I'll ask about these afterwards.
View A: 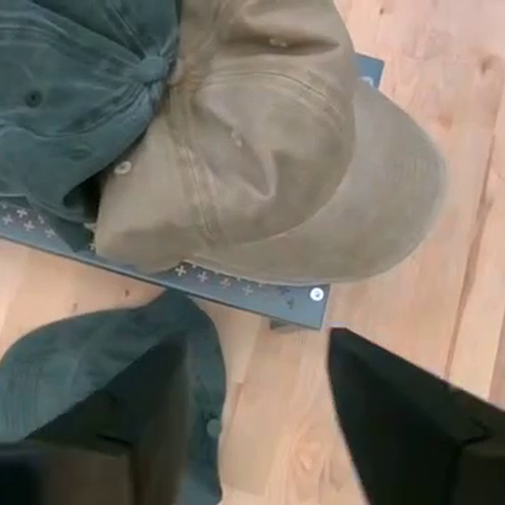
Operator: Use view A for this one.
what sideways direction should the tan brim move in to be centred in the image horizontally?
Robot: left
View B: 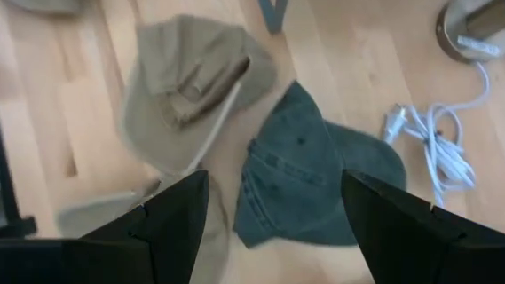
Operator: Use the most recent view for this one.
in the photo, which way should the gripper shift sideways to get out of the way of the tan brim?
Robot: right
